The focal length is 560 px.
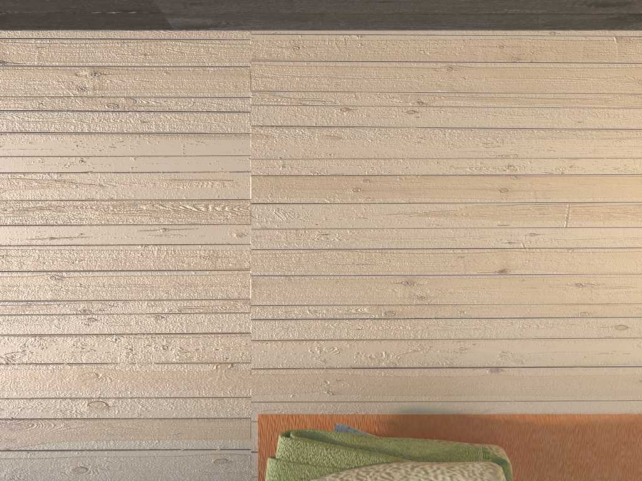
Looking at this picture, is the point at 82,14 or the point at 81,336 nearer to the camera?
the point at 82,14

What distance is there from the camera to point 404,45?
35.9 inches

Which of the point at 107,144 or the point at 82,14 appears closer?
the point at 82,14

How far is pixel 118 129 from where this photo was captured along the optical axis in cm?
91

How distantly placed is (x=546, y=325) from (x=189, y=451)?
620 mm

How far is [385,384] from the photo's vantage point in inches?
35.9

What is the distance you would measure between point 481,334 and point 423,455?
22 cm

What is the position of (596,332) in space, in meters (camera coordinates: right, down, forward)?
(0.45, 0.15, 0.91)

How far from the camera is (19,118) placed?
0.91 m

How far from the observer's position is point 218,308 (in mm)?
911

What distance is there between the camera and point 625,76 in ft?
2.99

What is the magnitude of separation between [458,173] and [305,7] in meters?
0.35

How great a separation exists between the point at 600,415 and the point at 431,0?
0.71 meters

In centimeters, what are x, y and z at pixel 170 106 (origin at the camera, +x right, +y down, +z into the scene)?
(-25, -22, 91)

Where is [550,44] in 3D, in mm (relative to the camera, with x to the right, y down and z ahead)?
(376, -321, 910)

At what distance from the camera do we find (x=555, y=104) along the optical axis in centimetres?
91

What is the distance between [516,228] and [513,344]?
7.5 inches

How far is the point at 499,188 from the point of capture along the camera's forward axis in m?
0.91

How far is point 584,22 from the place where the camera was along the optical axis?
87 cm

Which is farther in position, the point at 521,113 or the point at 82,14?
the point at 521,113

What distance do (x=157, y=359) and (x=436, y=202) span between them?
52 centimetres
